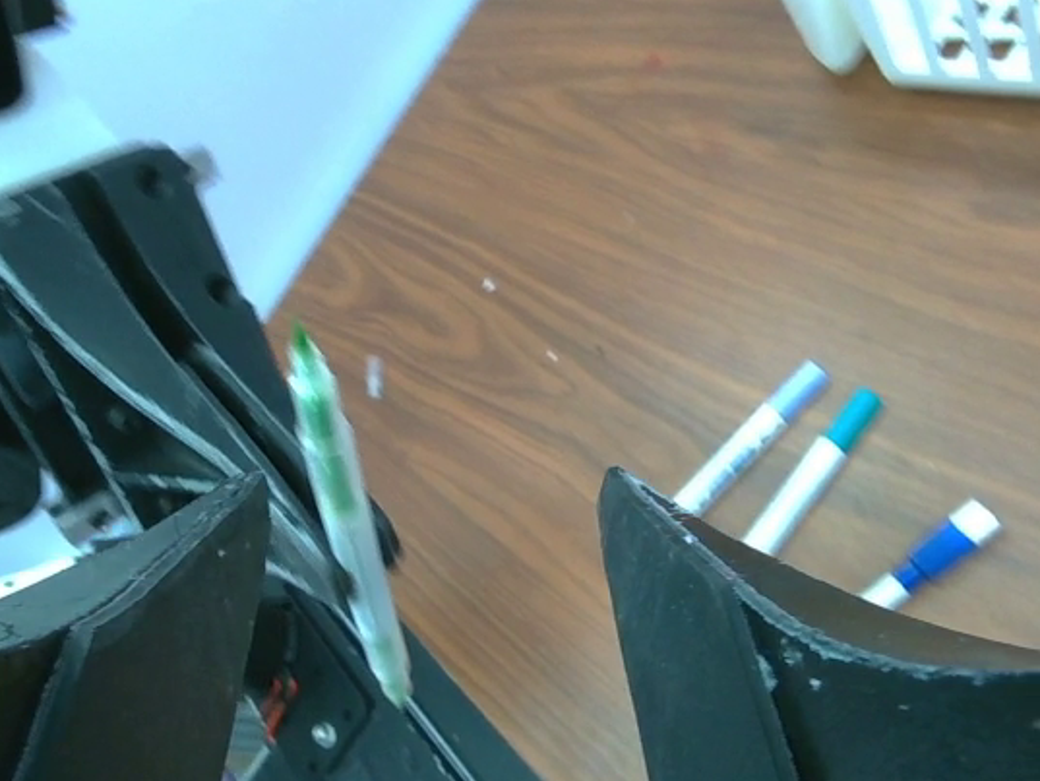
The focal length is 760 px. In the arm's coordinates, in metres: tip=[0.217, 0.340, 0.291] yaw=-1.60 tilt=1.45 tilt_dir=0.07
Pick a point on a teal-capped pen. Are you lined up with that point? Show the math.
Teal-capped pen: pixel (326, 433)
Where the gripper would land if lowered straight down: (807, 689)
Offset right in the picture ≈ -0.006 m
Offset up in the picture ≈ 0.004 m
Picture right, in the arm's axes = (cos(yaw), sin(yaw)) = (cos(-1.60), sin(-1.60)) = (-0.029, -1.000)
Picture up, in the arm's axes = (-sin(yaw), cos(yaw)) = (1.000, -0.029)
Move = offset right × picture right + offset up × picture up = -0.006 × (-0.029, -1.000) + 0.004 × (1.000, -0.029) = (0.004, 0.006) m
Goal = tip + move = (0.217, 0.340) + (0.004, 0.006) = (0.221, 0.346) m
Distance to move = √(0.004² + 0.006²) = 0.007 m
Lined up (within 0.02 m)? 0.007 < 0.02, so yes
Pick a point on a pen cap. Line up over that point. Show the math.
Pen cap: pixel (862, 406)
Where the gripper would land if lowered straight down: (807, 689)
Offset right in the picture ≈ 0.057 m
Offset up in the picture ≈ 0.119 m
Picture right, in the arm's axes = (cos(yaw), sin(yaw)) = (cos(-1.60), sin(-1.60)) = (-0.029, -1.000)
Picture up, in the arm's axes = (-sin(yaw), cos(yaw)) = (1.000, -0.029)
Move = offset right × picture right + offset up × picture up = 0.057 × (-0.029, -1.000) + 0.119 × (1.000, -0.029) = (0.117, -0.060) m
Goal = tip + move = (0.217, 0.340) + (0.117, -0.060) = (0.334, 0.280) m
Distance to move = √(0.117² + (-0.060)²) = 0.131 m
Already lined up (within 0.02 m)? 0.131 ≥ 0.02, so no
